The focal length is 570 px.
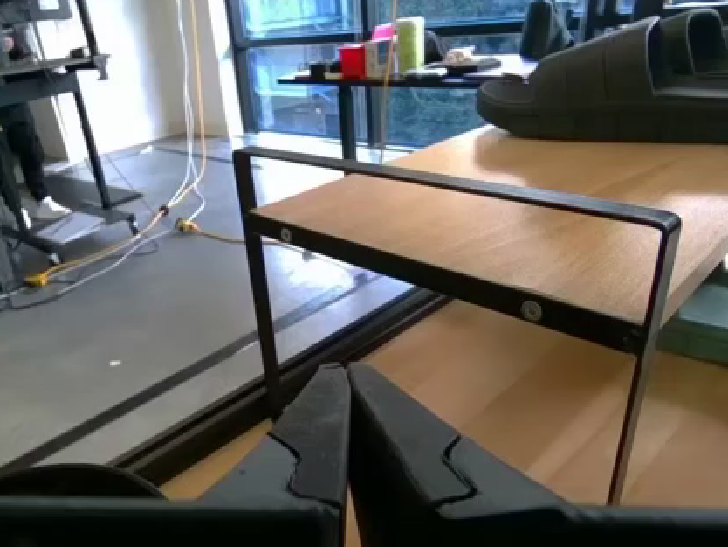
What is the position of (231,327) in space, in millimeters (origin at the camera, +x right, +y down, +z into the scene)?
(-516, 210, 2136)

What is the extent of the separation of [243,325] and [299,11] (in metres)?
2.894

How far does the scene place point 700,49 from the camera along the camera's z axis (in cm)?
46.6

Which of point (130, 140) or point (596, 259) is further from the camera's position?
point (130, 140)

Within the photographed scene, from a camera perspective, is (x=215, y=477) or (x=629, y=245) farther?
(x=215, y=477)

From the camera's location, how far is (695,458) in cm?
31.9

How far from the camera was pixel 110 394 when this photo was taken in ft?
5.796

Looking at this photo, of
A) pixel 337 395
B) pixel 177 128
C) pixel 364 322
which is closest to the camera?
pixel 337 395

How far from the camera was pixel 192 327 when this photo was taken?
2.148 meters

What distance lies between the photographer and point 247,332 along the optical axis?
210.3 centimetres

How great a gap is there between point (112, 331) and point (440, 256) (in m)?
2.185

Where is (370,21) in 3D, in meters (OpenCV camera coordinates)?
(0.031, -1.583, 3.638)

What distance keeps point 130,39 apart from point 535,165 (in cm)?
477.9

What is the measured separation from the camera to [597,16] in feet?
9.915

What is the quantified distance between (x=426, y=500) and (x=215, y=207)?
3581 mm

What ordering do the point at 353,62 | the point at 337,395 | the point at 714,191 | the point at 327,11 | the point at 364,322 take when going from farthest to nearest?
the point at 327,11 > the point at 353,62 > the point at 364,322 > the point at 714,191 > the point at 337,395

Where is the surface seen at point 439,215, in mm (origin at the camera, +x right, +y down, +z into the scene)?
(36, -29, 292)

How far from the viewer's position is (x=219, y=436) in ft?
1.086

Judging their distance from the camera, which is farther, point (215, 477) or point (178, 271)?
point (178, 271)

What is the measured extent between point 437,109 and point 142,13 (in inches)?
101.72

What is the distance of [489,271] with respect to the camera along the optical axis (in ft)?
0.766

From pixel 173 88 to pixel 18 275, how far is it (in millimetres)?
2570

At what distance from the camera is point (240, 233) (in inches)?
119.62
